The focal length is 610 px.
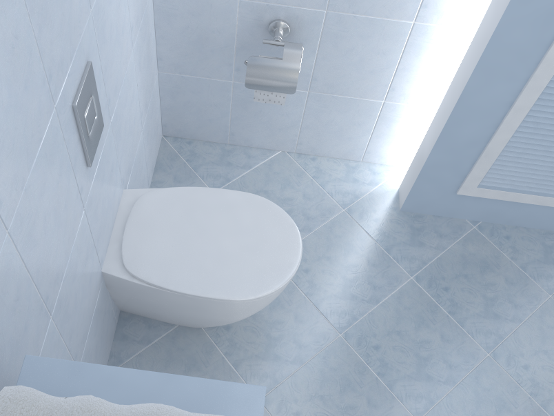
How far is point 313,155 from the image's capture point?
2.32 m

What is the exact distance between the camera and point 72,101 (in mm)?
1134

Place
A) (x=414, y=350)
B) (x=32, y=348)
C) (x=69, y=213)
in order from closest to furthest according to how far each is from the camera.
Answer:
(x=32, y=348), (x=69, y=213), (x=414, y=350)

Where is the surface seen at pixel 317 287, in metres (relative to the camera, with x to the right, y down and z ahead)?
(0.13, 0.26, 2.02)

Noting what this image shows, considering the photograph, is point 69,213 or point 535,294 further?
point 535,294

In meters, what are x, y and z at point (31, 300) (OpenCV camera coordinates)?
(-0.43, 0.16, 1.05)

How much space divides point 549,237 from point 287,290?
98 cm

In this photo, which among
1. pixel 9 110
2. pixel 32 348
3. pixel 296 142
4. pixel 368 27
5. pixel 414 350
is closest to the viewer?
pixel 9 110

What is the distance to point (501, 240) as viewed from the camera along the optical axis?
2.20 m

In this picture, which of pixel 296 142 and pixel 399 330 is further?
pixel 296 142

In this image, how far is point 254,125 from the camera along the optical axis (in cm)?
220

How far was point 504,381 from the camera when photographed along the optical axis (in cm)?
192

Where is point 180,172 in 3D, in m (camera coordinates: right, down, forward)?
(-0.35, -0.13, 2.21)

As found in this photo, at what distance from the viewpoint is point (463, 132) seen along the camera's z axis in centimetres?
185

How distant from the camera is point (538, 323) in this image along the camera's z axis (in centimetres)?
205

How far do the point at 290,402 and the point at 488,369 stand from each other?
2.08 feet

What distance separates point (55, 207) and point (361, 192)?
52.9 inches

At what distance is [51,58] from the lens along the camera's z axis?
99cm

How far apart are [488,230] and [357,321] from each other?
624 mm

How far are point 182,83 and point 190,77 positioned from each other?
0.04 metres

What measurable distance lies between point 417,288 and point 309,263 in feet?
1.21

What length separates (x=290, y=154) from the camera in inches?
90.8

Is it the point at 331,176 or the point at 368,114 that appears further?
the point at 331,176
